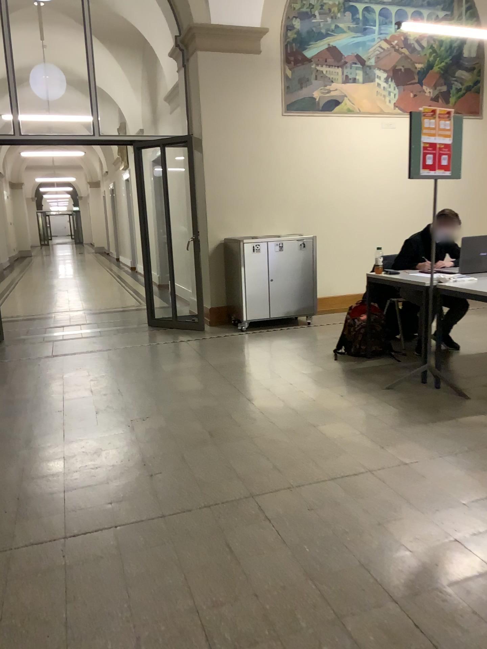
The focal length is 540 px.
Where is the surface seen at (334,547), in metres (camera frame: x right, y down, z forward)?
(0.34, 0.85, 1.99)

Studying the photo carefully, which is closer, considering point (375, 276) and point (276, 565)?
point (276, 565)

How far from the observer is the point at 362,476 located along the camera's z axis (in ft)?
8.27

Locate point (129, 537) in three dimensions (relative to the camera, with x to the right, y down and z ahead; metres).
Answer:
(-0.45, 0.87, 2.12)

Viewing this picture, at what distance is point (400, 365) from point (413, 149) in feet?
5.54

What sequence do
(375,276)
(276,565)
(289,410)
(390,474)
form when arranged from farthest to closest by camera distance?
(375,276), (289,410), (390,474), (276,565)

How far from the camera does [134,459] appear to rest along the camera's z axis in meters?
2.82

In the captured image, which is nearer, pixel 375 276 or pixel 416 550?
pixel 416 550

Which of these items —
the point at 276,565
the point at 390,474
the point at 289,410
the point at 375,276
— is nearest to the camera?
the point at 276,565

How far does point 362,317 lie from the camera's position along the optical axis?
4609 mm

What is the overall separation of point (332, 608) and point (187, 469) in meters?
1.15

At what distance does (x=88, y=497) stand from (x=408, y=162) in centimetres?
274

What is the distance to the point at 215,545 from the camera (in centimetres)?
205

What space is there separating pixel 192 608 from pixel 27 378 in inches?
123

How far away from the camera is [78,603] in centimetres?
177

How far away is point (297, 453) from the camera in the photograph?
280 cm

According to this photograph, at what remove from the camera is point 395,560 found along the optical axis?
74.8 inches

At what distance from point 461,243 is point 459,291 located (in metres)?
1.16

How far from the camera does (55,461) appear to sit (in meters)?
2.84

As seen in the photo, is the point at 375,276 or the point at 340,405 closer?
the point at 340,405

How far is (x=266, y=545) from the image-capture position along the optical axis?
2035 mm

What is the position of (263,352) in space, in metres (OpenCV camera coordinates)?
(0.19, 0.32, 4.89)

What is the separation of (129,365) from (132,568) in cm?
277
